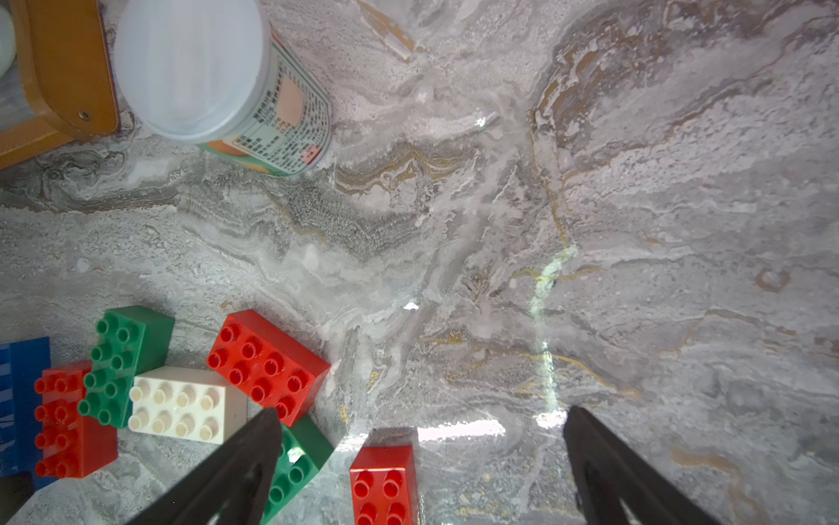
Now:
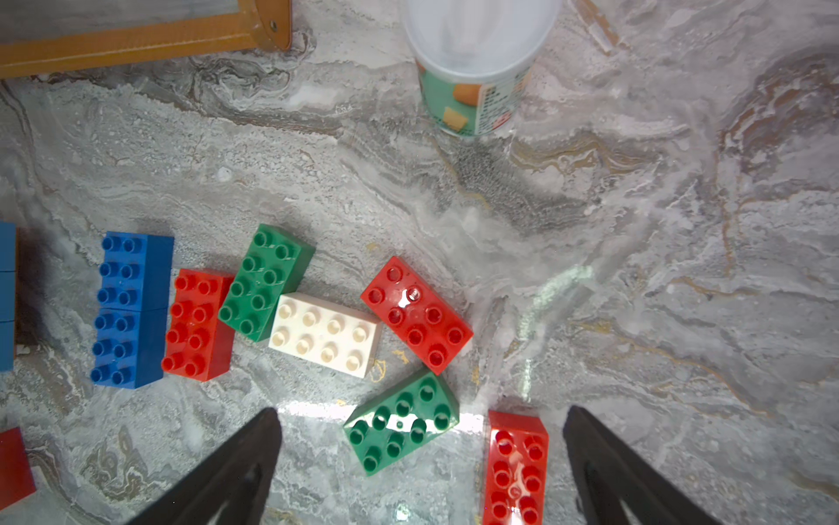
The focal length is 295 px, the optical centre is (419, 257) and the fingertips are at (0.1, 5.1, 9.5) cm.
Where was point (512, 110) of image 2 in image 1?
[314, 142]
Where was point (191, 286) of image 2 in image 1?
[50, 387]
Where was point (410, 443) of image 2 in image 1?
[272, 502]
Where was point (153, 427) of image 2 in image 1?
out of view
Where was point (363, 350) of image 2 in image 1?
[217, 416]
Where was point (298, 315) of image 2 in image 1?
[151, 393]
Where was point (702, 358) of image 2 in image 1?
[559, 349]
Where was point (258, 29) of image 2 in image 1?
[63, 124]
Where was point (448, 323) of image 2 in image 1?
[288, 371]
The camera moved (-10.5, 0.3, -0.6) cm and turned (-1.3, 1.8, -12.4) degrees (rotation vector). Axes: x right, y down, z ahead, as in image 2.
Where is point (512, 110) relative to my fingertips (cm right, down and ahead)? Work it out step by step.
Match in image 1: (314, 142)
Lens distortion: small
With the camera's turn undone = (314, 142) rotated by (1.3, -1.8, 12.4) degrees = (331, 112)
Disparity in x = 331 - 512 = -181 px
Pixels from centre = 331 - 419 = -88 px
Depth = (focal length · move right - pixels from centre · move ahead) / disparity = (295 · (-10.5) - (-88) · (-0.6)) / (-181) = (-3097.5 - 52.8) / (-181) = -3150.3 / (-181) = 17.4 cm
Right of the camera ≈ 5.4 cm
Down from the camera ≈ -8.1 cm
Offset = (right, down, depth) - fingertips = (5.4, -8.1, 17.4) - (0.1, 5.1, 9.5) = (5.3, -13.2, 7.9) cm
Between the fingers? no
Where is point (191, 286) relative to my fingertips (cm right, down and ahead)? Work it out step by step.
Match in image 1: (50, 387)
Lens distortion: small
With the camera's turn undone = (50, 387) rotated by (1.3, -1.8, 12.4) degrees = (8, 299)
Disparity in x = 8 - 191 = -183 px
Pixels from centre = 8 - 419 = -411 px
Depth = (focal length · move right - pixels from centre · move ahead) / disparity = (295 · (-10.5) - (-411) · (-0.6)) / (-183) = (-3097.5 - 246.6) / (-183) = -3344.1 / (-183) = 18.3 cm
Right of the camera = (x - centre x) · depth / focal length = (191 - 419) · 18.3 / 295 = -14.1 cm
Down from the camera = (y - centre y) · depth / focal length = (286 - 257) · 18.3 / 295 = 1.8 cm
Offset = (right, down, depth) - fingertips = (-14.1, 1.8, 18.3) - (0.1, 5.1, 9.5) = (-14.2, -3.3, 8.8) cm
Between the fingers? no
